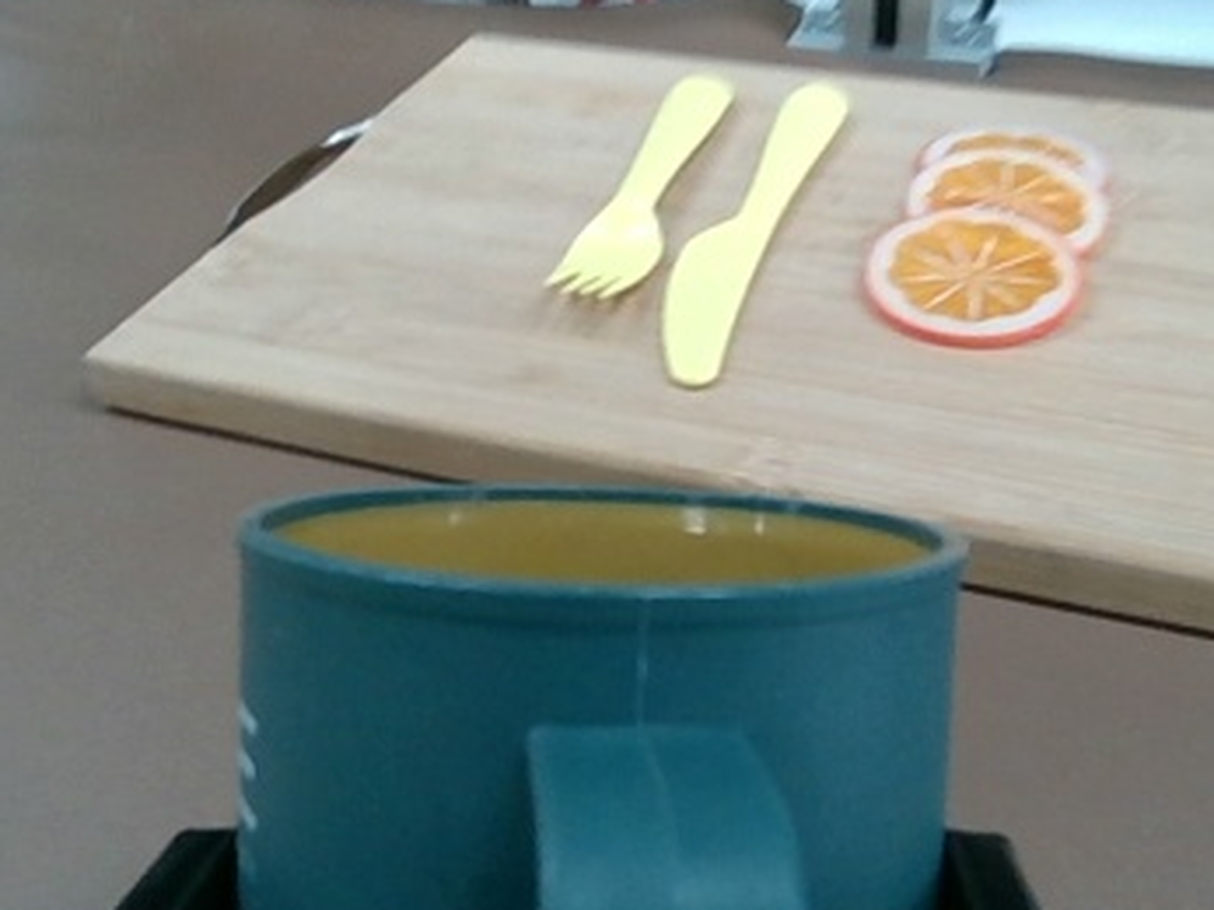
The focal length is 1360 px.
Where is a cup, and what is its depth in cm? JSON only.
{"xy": [596, 838], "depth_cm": 10.3}
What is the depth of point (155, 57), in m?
0.577
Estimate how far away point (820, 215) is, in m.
0.406
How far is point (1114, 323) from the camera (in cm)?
35.4
